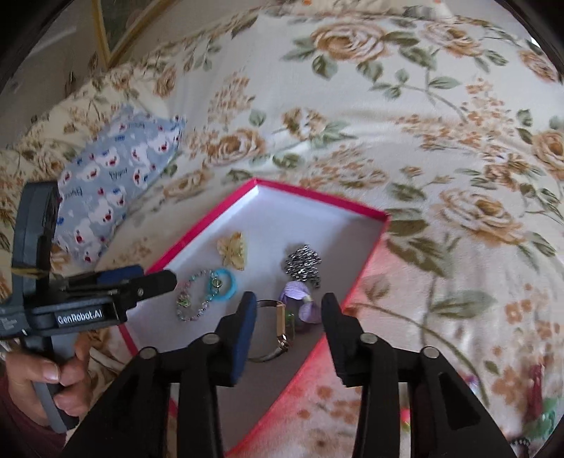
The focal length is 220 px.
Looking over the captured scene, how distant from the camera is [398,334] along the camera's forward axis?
0.157 m

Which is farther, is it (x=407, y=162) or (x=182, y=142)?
(x=182, y=142)

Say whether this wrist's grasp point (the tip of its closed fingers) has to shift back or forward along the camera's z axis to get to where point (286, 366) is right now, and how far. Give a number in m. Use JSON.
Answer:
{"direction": "forward", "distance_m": 0.028}

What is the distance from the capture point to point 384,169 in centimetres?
33.0

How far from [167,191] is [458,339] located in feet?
2.137

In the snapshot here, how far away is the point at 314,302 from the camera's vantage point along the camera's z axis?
0.189 metres

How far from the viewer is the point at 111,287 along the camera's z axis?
0.107 metres

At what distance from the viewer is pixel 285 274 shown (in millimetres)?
230

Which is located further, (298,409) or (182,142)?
(182,142)

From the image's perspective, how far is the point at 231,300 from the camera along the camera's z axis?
220mm

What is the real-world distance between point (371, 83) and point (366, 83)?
0.012 metres

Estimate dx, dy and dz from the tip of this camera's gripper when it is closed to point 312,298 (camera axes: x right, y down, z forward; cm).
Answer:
(2.4, 1.8, 7.5)

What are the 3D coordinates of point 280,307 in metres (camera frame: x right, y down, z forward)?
(-0.004, 0.055, 0.176)

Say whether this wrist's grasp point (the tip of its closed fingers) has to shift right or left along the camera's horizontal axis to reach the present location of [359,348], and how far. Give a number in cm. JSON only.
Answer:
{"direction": "right", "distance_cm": 2.7}

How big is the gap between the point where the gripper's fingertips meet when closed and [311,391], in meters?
0.085

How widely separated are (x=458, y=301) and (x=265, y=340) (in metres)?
0.189

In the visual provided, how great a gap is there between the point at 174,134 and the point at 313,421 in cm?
77.5

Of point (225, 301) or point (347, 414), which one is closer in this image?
point (347, 414)

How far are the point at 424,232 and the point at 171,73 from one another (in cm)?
84.9

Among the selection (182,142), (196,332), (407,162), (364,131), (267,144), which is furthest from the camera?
(182,142)

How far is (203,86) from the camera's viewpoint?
47.8 cm

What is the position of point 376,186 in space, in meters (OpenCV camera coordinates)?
(0.138, -0.084, 0.304)

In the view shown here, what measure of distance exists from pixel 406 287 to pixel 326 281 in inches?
3.25

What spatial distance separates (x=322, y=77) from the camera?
0.378 m

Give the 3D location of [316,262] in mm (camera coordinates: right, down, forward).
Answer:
(33, 22, 230)

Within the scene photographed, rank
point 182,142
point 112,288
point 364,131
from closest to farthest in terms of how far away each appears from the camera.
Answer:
point 112,288
point 364,131
point 182,142

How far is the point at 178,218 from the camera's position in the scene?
38.6 cm
